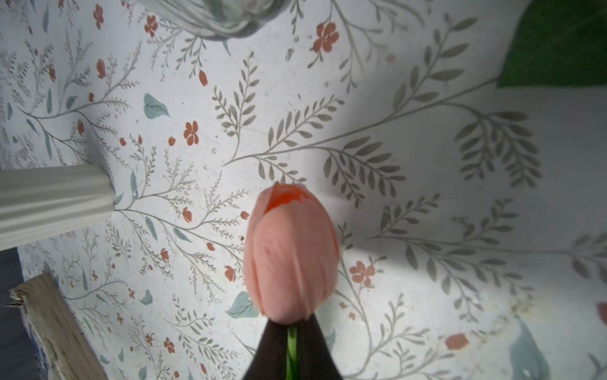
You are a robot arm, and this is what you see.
In camera coordinates, the point at x=202, y=181 has a depth of 15.6 cm.
A straight line from the point at x=472, y=350 to the point at x=196, y=166 would be 18.3 cm long.
distance from the point at x=459, y=288 to the point at x=202, y=181 is roughly 16.0 cm
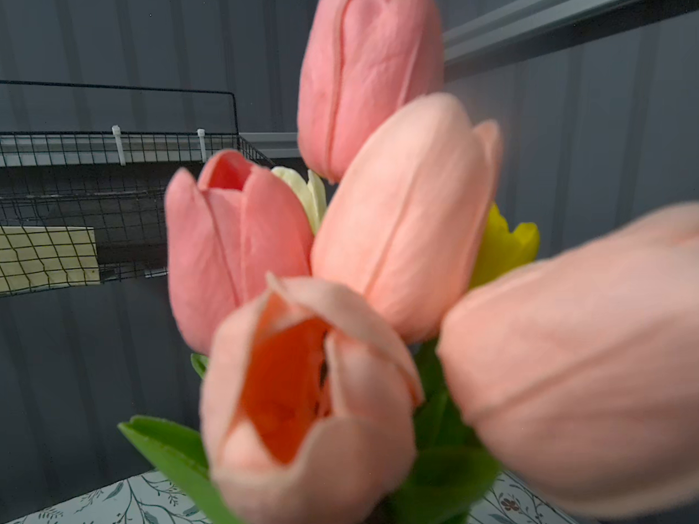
In camera coordinates, the point at x=203, y=124 has a depth of 46.3 cm.
A straight line from the point at x=13, y=357 to the point at x=203, y=124 would be 33.6 cm long.
distance from the point at x=184, y=316 to the point at x=573, y=206 is roughly 39.4 cm
